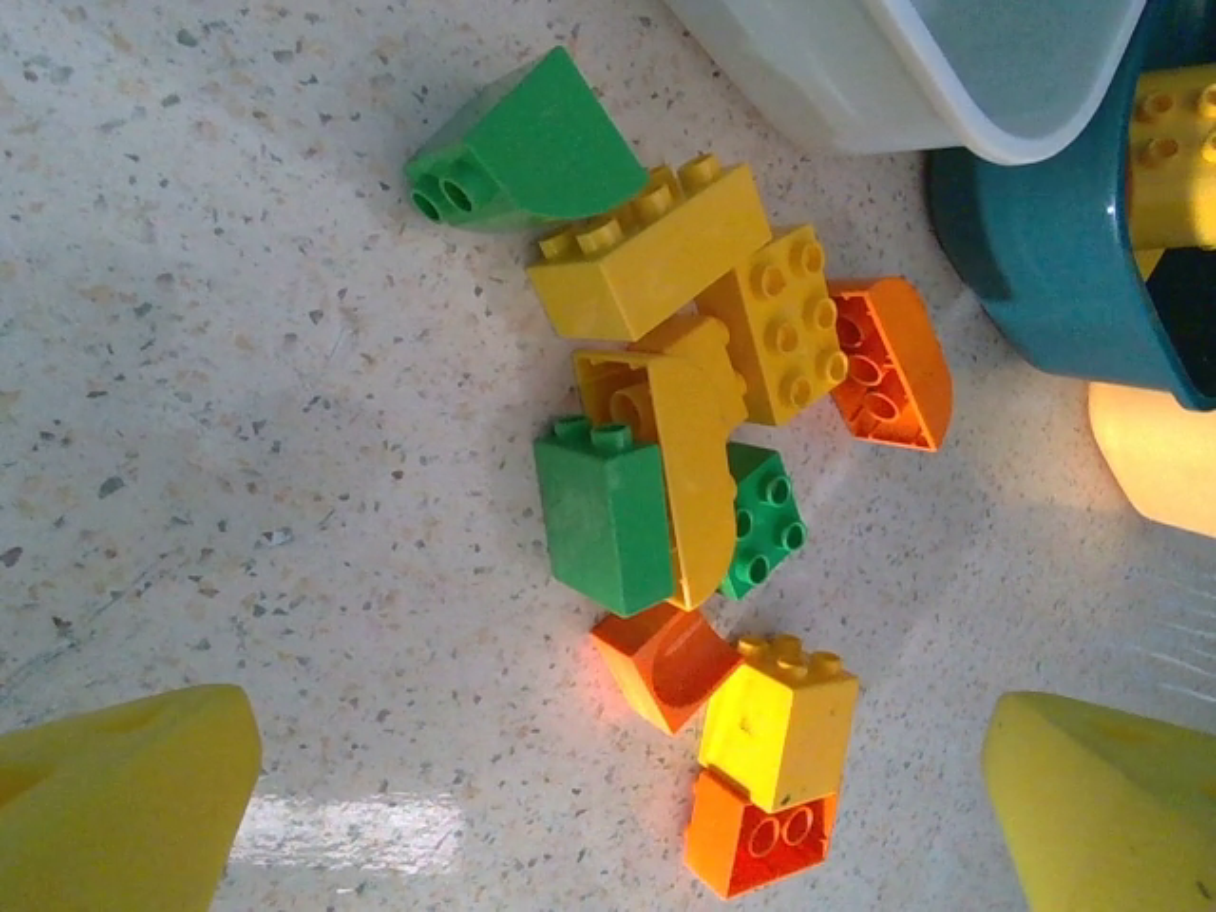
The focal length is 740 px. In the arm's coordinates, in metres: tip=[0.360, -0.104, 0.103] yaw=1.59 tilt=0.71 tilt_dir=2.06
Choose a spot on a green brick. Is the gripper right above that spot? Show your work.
Green brick: at (608, 517)
Going straight down, the gripper lands at: (374, 552)
Offset right in the picture ≈ 0.042 m
Offset up in the picture ≈ 0.008 m
Picture right, in the arm's axes = (cos(yaw), sin(yaw)) = (cos(1.59), sin(1.59)) = (-0.019, 1.000)
Picture up, in the arm's axes = (-sin(yaw), cos(yaw)) = (-1.000, -0.019)
Move = offset right * picture right + offset up * picture up = 0.042 * (-0.019, 1.000) + 0.008 * (-1.000, -0.019) = (-0.009, 0.042) m
New position = tip + move = (0.360, -0.104) + (-0.009, 0.042) = (0.351, -0.062) m
Length of the move = sqrt((-0.009)^2 + 0.042^2) = 0.043 m
Lined up (within 0.02 m)? 0.043 >= 0.02, so no
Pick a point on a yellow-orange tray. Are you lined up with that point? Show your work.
Yellow-orange tray: at (1150, 456)
Going straight down, the gripper lands at: (374, 552)
Offset right in the picture ≈ 0.343 m
Offset up in the picture ≈ -0.009 m (measured in the arm's xy plane; from this camera angle, the point appears above the landing spot)
Picture right, in the arm's axes = (cos(yaw), sin(yaw)) = (cos(1.59), sin(1.59)) = (-0.019, 1.000)
Picture up, in the arm's axes = (-sin(yaw), cos(yaw)) = (-1.000, -0.019)
Move = offset right * picture right + offset up * picture up = 0.343 * (-0.019, 1.000) + (-0.009) * (-1.000, -0.019) = (0.002, 0.343) m
New position = tip + move = (0.360, -0.104) + (0.002, 0.343) = (0.362, 0.239) m
Length of the move = sqrt(0.002^2 + 0.343^2) = 0.343 m
Lined up (within 0.02 m)? 0.343 >= 0.02, so no
